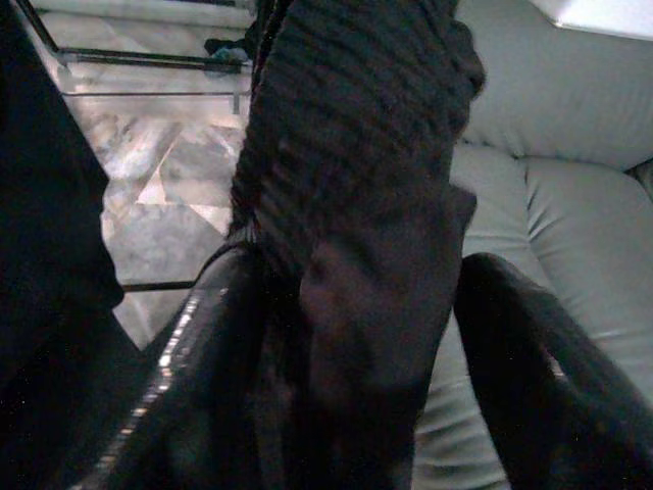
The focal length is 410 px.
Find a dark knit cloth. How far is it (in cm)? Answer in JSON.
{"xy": [370, 82], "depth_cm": 8.2}
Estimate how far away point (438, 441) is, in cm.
37.0
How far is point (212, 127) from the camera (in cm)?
112.6
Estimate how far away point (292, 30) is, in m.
0.089
